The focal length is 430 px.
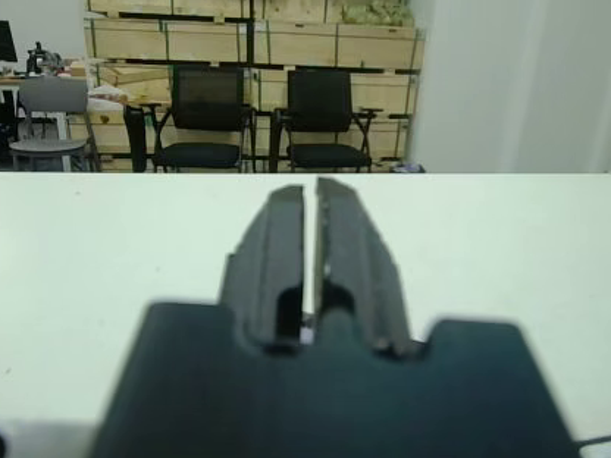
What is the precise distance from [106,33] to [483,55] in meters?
2.20

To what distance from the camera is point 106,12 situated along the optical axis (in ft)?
8.12

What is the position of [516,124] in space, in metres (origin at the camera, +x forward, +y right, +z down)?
(2.693, 1.314, -0.655)

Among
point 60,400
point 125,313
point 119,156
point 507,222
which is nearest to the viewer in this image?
point 60,400

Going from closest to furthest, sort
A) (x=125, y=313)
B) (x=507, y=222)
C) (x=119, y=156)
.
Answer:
(x=125, y=313), (x=507, y=222), (x=119, y=156)

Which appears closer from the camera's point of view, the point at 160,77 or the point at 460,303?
the point at 460,303

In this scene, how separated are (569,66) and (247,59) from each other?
1.94 metres

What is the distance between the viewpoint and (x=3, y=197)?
52.2 centimetres

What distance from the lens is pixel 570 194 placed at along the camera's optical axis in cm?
59.5

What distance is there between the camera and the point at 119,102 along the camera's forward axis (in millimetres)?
2445

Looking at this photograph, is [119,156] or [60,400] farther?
[119,156]

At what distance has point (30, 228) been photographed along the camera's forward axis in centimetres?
43.9

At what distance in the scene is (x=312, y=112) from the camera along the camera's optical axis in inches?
99.95

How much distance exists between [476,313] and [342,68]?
2527 mm

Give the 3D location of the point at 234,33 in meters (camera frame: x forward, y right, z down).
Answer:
(2.560, -0.419, -1.156)

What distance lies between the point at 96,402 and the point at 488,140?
2860 millimetres

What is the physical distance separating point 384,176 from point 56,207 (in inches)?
17.01

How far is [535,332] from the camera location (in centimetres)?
29.6

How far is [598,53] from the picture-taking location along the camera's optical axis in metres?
2.59

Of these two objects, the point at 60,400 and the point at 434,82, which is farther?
the point at 434,82

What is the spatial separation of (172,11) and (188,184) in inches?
91.95

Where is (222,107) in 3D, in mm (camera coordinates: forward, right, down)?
(2490, -476, -695)

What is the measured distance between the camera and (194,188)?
1.892 feet
